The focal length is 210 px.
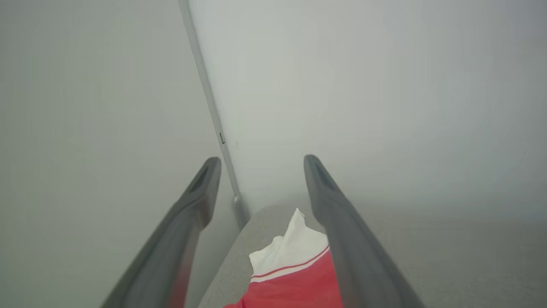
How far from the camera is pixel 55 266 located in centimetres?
27.7

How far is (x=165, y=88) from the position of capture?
46.0 centimetres

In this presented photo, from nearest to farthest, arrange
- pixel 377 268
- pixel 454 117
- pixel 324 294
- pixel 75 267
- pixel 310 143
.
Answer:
pixel 377 268 → pixel 324 294 → pixel 75 267 → pixel 454 117 → pixel 310 143

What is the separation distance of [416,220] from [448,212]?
210mm

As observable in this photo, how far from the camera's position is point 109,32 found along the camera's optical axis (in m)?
0.351

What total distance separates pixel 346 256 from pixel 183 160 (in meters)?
0.506

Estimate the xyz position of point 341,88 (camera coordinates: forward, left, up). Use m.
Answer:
(0.484, -0.161, 0.138)

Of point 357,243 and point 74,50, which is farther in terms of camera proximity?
point 74,50

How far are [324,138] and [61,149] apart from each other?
20.21 inches

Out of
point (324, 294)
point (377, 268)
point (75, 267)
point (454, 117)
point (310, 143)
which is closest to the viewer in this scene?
point (377, 268)

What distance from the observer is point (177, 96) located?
0.494 meters

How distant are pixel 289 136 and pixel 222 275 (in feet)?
1.198

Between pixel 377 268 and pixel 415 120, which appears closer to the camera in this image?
pixel 377 268

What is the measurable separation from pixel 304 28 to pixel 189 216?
0.496 m

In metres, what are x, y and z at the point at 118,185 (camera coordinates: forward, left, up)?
(0.365, 0.271, -0.066)

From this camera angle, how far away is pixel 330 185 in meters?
0.083

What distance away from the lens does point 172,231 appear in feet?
0.216

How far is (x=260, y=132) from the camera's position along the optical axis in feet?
2.011

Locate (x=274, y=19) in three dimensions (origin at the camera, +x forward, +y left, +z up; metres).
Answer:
(0.475, -0.007, 0.295)

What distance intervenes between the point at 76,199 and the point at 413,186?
68.4 cm

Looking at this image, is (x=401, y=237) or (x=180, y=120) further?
(x=180, y=120)

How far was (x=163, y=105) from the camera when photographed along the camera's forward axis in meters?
0.456

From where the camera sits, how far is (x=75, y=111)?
1.011 feet
